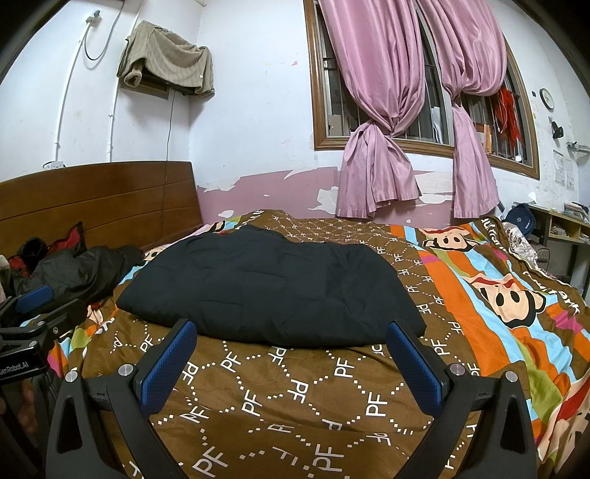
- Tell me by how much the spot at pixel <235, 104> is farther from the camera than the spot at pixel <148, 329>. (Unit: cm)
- 91.9 centimeters.
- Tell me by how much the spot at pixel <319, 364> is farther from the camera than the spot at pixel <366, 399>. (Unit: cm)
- 6.0 centimeters.
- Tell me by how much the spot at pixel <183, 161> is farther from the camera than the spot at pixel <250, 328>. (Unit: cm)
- 99.8 centimeters.
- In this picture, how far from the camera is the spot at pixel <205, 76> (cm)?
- 114.5 centimeters.
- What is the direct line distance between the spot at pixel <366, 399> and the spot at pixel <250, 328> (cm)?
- 18.9 centimeters.
